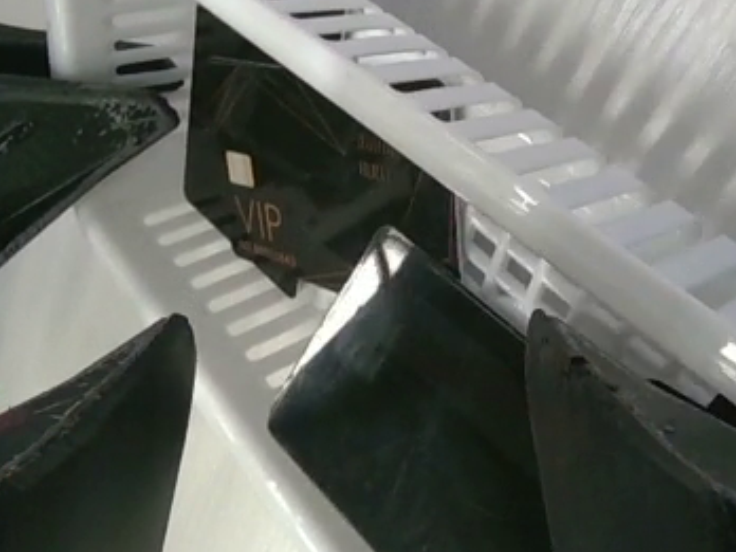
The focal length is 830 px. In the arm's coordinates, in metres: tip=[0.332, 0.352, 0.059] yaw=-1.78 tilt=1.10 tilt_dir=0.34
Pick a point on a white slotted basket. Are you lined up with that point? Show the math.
White slotted basket: pixel (572, 237)
Where the gripper would land, going straight down: (427, 326)
Error right in the picture: about 0.049 m
Error up in the picture: about 0.019 m
Picture right, in the arm's axes = (cos(yaw), sin(yaw)) = (cos(-1.78), sin(-1.78)) = (-0.208, -0.978)
Picture up, in the arm's axes = (-sin(yaw), cos(yaw)) = (0.978, -0.208)
Move = error right * picture right + error up * picture up = 0.049 * (-0.208, -0.978) + 0.019 * (0.978, -0.208) = (0.008, -0.052) m
Target = tip + move = (0.332, 0.352) + (0.008, -0.052) = (0.340, 0.300) m
Length of the move = sqrt(0.008^2 + (-0.052)^2) = 0.053 m
Lined up (within 0.02 m)? 0.053 >= 0.02, so no
